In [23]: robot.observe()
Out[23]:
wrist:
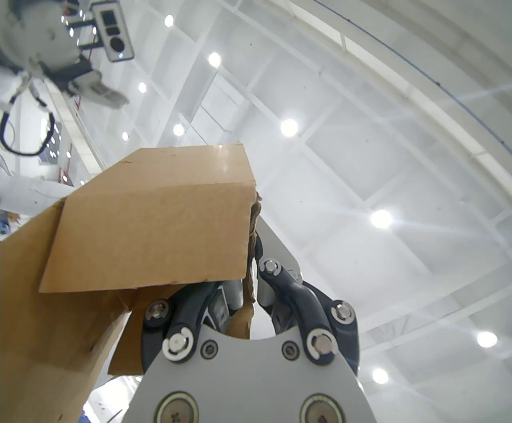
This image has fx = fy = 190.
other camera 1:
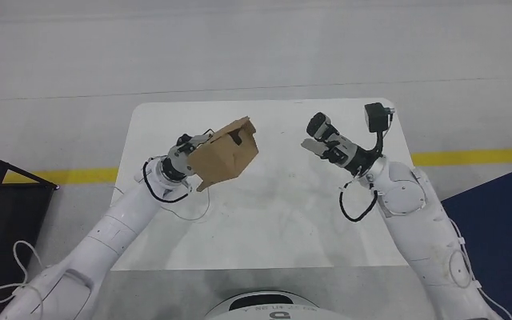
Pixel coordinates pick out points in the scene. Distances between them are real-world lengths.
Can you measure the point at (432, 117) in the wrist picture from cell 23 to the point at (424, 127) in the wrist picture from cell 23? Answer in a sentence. The direct distance between the point at (432, 117) in the wrist picture from cell 23 and the point at (424, 127) in the wrist picture from cell 23 works out to 0.23 m.
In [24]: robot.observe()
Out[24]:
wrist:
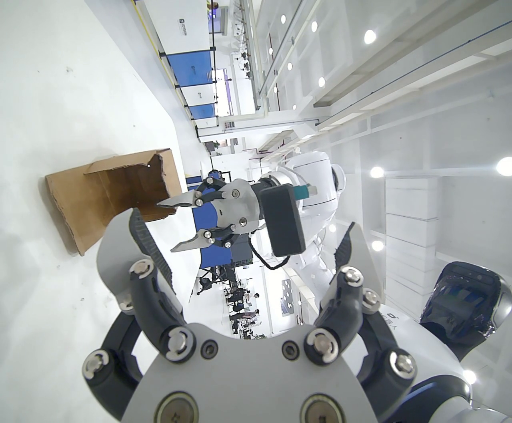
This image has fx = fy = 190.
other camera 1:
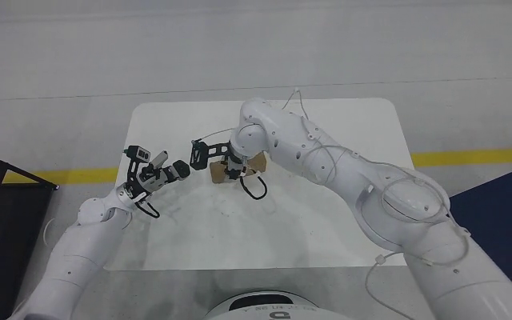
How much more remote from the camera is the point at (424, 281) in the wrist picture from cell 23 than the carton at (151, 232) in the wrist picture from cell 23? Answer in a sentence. From the viewpoint, the point at (424, 281) in the wrist picture from cell 23 is farther than the carton at (151, 232) in the wrist picture from cell 23 by approximately 3.09 m.
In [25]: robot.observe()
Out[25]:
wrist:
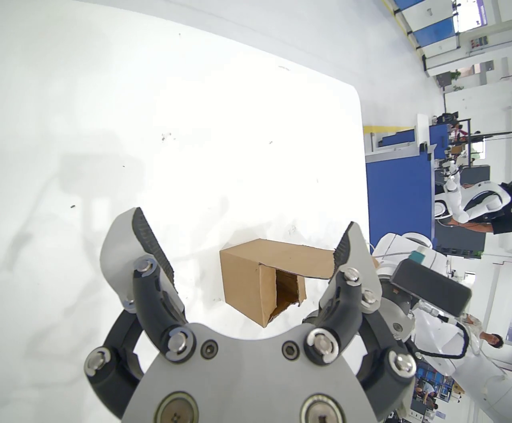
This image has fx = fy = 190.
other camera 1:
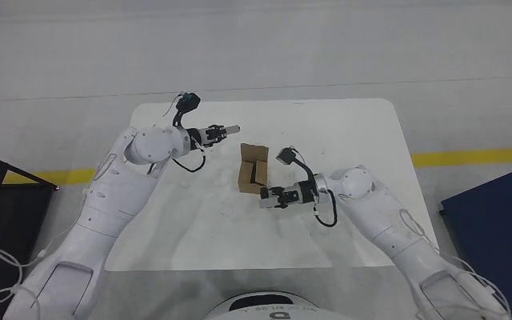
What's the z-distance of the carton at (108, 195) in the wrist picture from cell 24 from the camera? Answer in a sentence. The camera sees the carton at (108, 195) in the wrist picture from cell 24 at a depth of 0.25 m.
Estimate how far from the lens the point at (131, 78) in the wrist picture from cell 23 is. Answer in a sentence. Relative to the camera, the point at (131, 78) in the wrist picture from cell 23 sits at a depth of 5.52 m.
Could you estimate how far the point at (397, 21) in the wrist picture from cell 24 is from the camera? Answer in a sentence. Measured from the camera, the point at (397, 21) in the wrist picture from cell 24 is 2.91 m away.
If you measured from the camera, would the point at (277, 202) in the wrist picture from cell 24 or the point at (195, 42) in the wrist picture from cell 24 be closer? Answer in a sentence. Checking the point at (277, 202) in the wrist picture from cell 24 against the point at (195, 42) in the wrist picture from cell 24, the one with less depth is the point at (277, 202) in the wrist picture from cell 24.
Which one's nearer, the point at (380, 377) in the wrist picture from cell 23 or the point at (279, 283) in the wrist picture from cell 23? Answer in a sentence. The point at (380, 377) in the wrist picture from cell 23 and the point at (279, 283) in the wrist picture from cell 23 differ in depth, and the closer of them is the point at (279, 283) in the wrist picture from cell 23.
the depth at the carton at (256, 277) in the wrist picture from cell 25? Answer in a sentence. By my estimate, the carton at (256, 277) in the wrist picture from cell 25 is 0.22 m from the camera.
